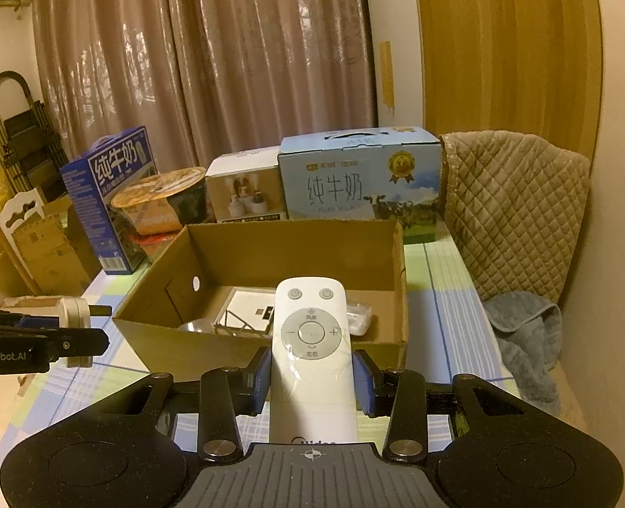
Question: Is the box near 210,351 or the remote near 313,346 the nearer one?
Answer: The remote.

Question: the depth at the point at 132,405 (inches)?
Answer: 2.7 inches.

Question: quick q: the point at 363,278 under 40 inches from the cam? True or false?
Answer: True.

